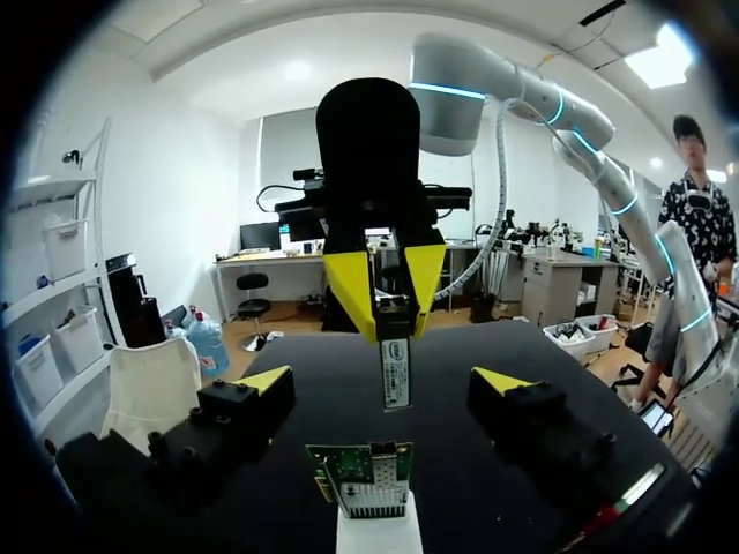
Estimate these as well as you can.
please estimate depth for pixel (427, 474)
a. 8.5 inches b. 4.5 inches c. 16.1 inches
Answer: a
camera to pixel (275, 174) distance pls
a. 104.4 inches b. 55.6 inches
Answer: a
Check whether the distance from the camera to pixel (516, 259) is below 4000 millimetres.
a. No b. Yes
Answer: b
